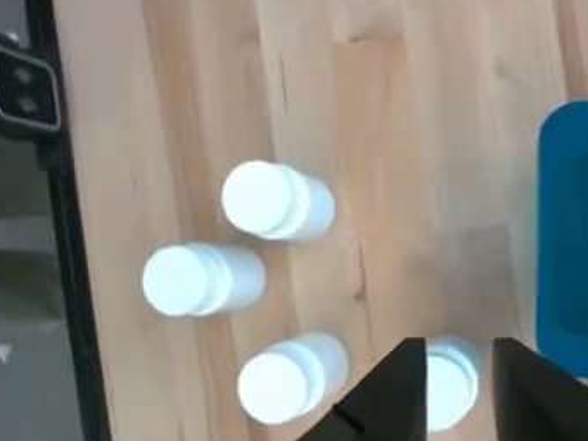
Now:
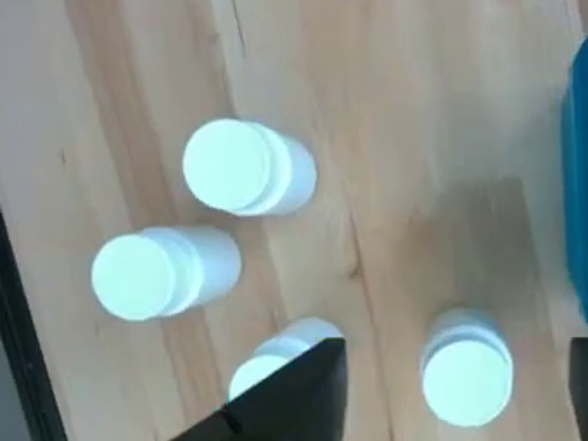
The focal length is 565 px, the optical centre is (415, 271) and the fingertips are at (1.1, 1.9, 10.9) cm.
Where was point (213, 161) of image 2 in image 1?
[246, 193]
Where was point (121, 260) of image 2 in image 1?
[167, 266]
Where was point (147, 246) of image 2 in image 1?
[188, 256]
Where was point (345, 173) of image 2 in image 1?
[358, 212]
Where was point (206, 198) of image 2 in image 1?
[238, 222]
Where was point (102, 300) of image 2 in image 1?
[148, 296]
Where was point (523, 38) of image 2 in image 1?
[517, 112]
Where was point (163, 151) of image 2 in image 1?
[212, 182]
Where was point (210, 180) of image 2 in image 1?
[241, 208]
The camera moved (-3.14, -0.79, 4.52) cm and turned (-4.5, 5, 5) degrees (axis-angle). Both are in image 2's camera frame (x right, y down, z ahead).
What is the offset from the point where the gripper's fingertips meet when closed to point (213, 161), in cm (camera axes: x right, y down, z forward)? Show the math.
Same point in image 1: (246, 193)
Lens distortion: small
With the camera's turn undone = (246, 193) rotated by (4.5, -5, -5) degrees = (180, 162)
Shift in x = 180 - 213 = -33 px
Pixels from centre = 180 - 415 = -235 px
Depth = (focal length * move right - pixels from centre * move ahead) / shift = (565 * (-3.14) - (-235) * 4.52) / (-33) = (-1774.1 - (-1062.2)) / (-33) = -711.9 / (-33) = 21.6 cm
Right of the camera = (x - centre x) * depth / focal length = (213 - 415) * 21.6 / 565 = -7.7 cm
Down from the camera = (y - centre y) * depth / focal length = (161 - 271) * 21.6 / 565 = -4.2 cm
Offset = (right, down, depth) - fingertips = (-7.7, -4.2, 21.6) - (1.1, 1.9, 10.9) = (-8.8, -6.1, 10.7) cm
Would the fingertips close on that exact spot? no
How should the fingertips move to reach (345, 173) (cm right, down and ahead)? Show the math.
Same point in image 1: (358, 212)
Lens distortion: small
With the camera's turn undone = (358, 212) rotated by (4.5, -5, -5) degrees = (300, 173)
Shift in x = 300 - 345 = -45 px
Pixels from centre = 300 - 415 = -115 px
Depth = (focal length * move right - pixels from centre * move ahead) / shift = (565 * (-3.14) - (-115) * 4.52) / (-45) = (-1774.1 - (-519.8)) / (-45) = -1254.3 / (-45) = 27.9 cm
Right of the camera = (x - centre x) * depth / focal length = (345 - 415) * 27.9 / 565 = -3.5 cm
Down from the camera = (y - centre y) * depth / focal length = (173 - 271) * 27.9 / 565 = -4.8 cm
Offset = (right, down, depth) - fingertips = (-3.5, -4.8, 27.9) - (1.1, 1.9, 10.9) = (-4.6, -6.7, 17.0) cm
Would the fingertips close on that exact spot? no
